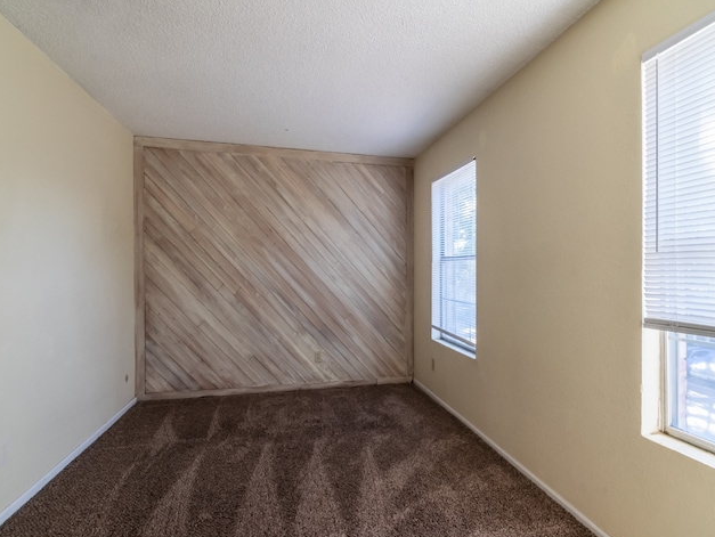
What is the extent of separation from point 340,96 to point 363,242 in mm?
1669

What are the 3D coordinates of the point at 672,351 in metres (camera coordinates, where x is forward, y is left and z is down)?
(1.45, -1.32, 0.35)

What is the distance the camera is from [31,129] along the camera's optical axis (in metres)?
2.01

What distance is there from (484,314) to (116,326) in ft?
10.0

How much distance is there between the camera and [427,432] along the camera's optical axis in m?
2.73

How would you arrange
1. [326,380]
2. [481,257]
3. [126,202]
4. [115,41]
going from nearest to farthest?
[115,41]
[481,257]
[126,202]
[326,380]

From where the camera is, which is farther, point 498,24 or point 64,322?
point 64,322

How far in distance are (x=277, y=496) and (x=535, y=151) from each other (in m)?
2.51

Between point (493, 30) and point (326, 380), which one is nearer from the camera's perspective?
point (493, 30)

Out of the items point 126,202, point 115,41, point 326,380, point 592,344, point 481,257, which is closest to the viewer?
point 592,344

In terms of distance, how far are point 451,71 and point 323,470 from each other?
8.85ft

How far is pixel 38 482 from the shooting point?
79.9 inches

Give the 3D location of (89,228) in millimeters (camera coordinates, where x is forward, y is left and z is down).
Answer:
(2604, 1992, -297)

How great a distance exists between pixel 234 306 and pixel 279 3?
2712 mm

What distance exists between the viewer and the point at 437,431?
9.02 ft

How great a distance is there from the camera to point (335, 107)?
2783 millimetres

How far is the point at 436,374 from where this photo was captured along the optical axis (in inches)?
136

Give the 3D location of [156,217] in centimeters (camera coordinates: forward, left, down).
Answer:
(348, 199, -51)

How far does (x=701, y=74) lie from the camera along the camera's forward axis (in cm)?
130

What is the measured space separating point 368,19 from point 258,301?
2.72 meters

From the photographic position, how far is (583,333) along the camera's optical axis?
5.72 feet

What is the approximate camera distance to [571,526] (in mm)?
1719

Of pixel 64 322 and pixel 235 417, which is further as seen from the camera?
pixel 235 417
